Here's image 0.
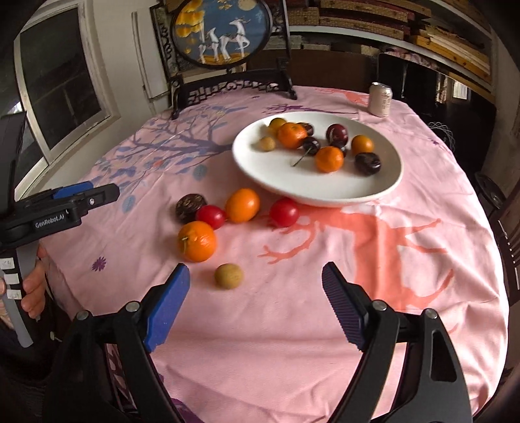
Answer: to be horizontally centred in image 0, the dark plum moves left.
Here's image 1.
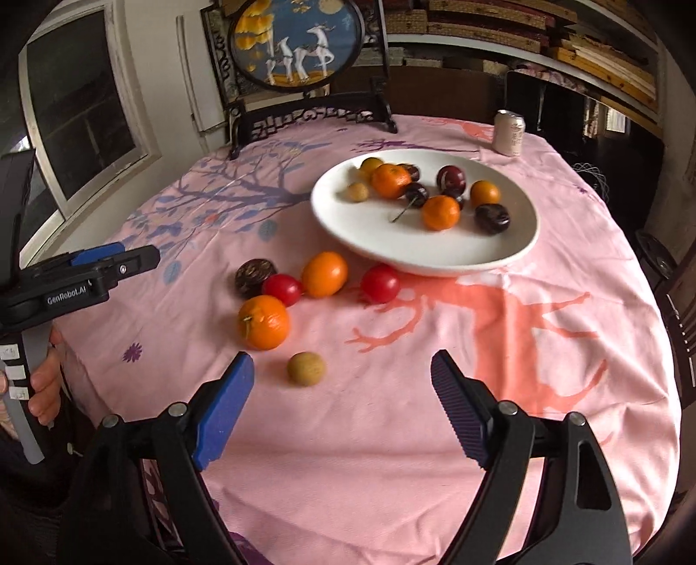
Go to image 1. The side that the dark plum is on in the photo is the right.
